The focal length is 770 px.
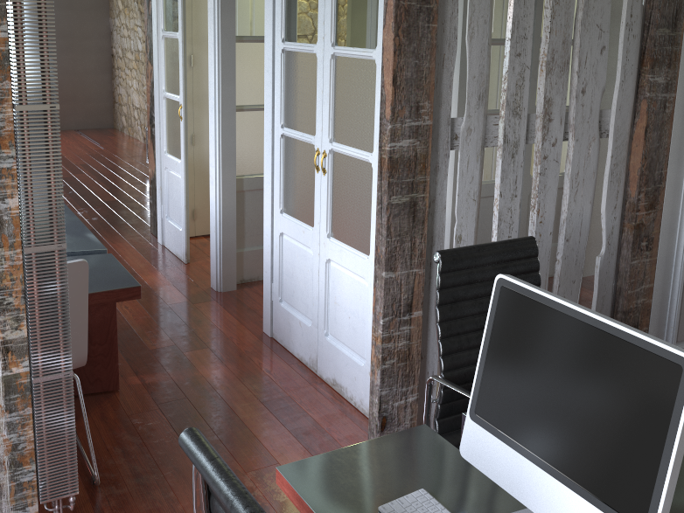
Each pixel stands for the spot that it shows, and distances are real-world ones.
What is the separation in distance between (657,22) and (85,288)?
2.45 metres

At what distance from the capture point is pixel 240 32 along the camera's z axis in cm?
468

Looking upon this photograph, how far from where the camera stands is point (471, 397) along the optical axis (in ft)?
5.67

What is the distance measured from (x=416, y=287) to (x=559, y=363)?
1.32 m

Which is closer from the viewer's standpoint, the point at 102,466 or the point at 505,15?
the point at 102,466

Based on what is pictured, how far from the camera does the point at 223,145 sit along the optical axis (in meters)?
4.72

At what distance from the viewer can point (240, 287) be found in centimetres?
510

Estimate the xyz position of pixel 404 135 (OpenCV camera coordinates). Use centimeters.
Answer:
(21, -41, 261)

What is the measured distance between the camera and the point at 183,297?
489 centimetres

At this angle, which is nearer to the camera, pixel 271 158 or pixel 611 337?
pixel 611 337

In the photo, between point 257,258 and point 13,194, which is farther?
point 257,258

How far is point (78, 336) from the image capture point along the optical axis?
277 cm

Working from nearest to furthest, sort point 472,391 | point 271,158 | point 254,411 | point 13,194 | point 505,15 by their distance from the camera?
point 472,391 < point 13,194 < point 254,411 < point 271,158 < point 505,15

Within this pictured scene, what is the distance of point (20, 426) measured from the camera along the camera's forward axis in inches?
91.2

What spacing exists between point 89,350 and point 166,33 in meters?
2.62

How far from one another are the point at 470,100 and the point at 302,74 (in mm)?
1160

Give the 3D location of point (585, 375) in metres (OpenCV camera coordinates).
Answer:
(0.45, 0.22, 1.47)

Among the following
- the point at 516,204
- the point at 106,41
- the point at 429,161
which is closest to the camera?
the point at 429,161

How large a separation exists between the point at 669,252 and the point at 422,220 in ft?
4.65

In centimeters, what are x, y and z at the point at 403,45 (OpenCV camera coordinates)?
(20, -70, 252)

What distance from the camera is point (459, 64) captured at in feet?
14.6

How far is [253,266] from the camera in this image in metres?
5.17

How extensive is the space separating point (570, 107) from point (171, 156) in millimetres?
3282
